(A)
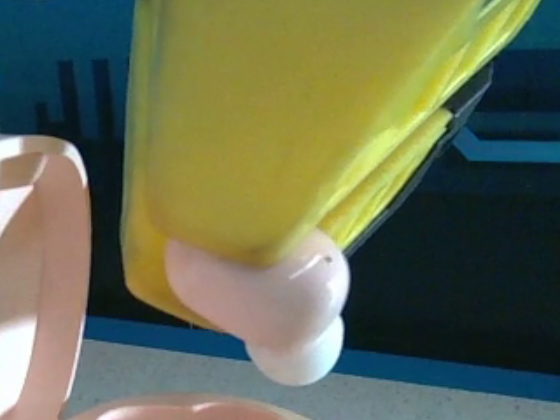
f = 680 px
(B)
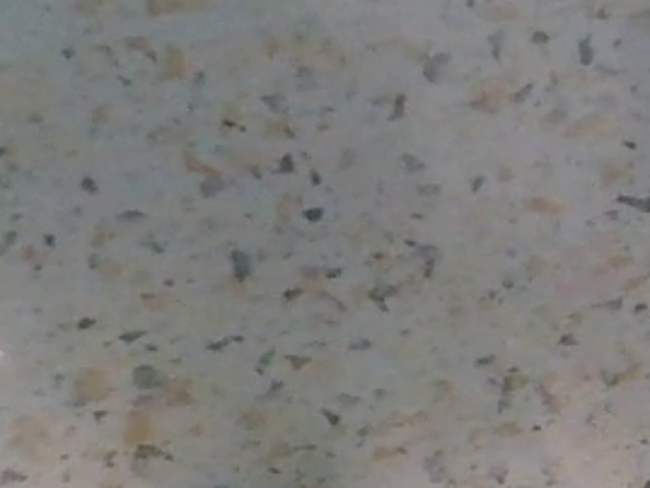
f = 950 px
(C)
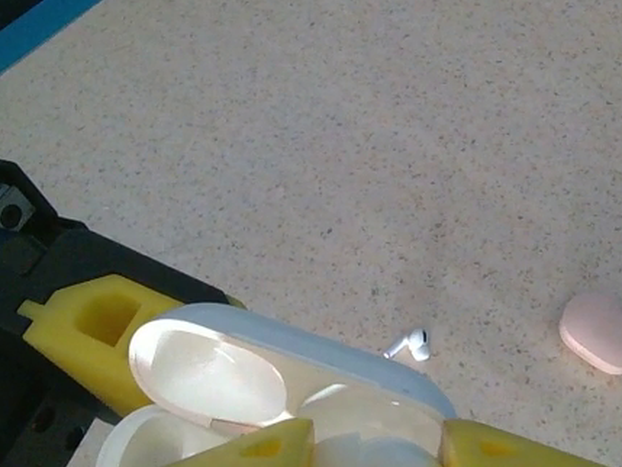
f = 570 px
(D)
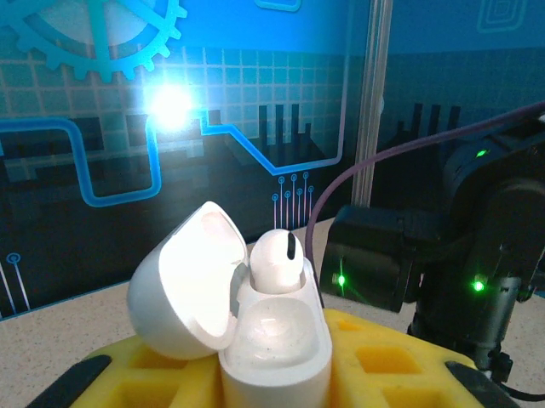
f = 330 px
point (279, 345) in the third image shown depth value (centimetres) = 9.4
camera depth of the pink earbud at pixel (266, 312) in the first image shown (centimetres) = 7.7
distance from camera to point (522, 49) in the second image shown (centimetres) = 9.1
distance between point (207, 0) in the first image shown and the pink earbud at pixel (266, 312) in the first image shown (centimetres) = 3.3
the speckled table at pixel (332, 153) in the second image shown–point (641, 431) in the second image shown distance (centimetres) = 5.1
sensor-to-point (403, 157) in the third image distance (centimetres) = 47.1
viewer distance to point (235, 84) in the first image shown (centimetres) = 6.8
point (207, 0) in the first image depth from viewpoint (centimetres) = 6.7
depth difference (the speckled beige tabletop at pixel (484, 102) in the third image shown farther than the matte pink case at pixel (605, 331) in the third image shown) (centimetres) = 13.3
